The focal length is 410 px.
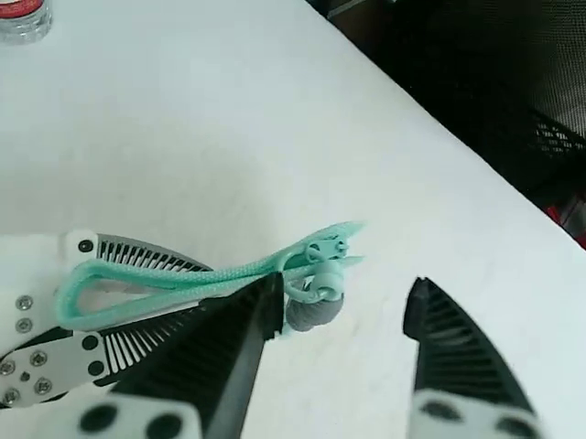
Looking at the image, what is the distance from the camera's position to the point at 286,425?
1.080ft

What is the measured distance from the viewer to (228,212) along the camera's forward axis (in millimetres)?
382

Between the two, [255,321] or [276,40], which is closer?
[255,321]

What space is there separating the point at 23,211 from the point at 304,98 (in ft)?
0.952

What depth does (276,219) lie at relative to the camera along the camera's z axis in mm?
392

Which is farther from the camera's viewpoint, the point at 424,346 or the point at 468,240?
the point at 468,240

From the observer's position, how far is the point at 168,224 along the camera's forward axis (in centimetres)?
36.3

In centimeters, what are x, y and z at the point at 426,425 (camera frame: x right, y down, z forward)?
(2.1, 3.5, 7.1)

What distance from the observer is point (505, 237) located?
17.75 inches

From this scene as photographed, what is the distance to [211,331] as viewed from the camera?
0.349ft

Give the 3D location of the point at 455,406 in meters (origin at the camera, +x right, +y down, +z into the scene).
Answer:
(0.028, 0.034, 0.076)

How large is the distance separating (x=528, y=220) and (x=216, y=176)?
0.348 m

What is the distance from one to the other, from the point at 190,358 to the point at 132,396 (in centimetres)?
1.7

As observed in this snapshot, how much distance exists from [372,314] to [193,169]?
0.704 feet

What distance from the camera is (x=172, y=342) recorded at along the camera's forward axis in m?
0.100

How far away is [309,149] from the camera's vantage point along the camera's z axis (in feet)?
1.425

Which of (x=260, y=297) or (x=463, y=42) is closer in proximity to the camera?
(x=260, y=297)

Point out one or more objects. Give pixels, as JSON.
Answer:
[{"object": "clear bottle", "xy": [20, 18]}, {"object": "green pouch", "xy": [211, 275]}]
